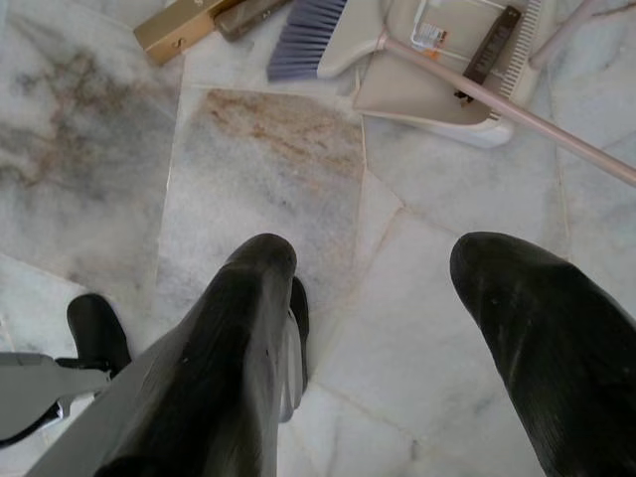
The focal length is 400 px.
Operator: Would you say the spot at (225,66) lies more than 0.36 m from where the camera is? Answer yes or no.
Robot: yes
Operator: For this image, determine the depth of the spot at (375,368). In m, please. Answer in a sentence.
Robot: In camera coordinates, the spot at (375,368) has a depth of 0.674 m.
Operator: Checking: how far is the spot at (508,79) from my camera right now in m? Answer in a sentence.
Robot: The estimated depth of the spot at (508,79) from the camera is 0.612 m.
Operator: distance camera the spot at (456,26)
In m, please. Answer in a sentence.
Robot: The image puts the spot at (456,26) at a depth of 0.674 m.
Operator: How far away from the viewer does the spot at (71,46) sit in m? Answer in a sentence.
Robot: The spot at (71,46) appears at a camera distance of 0.671 m.
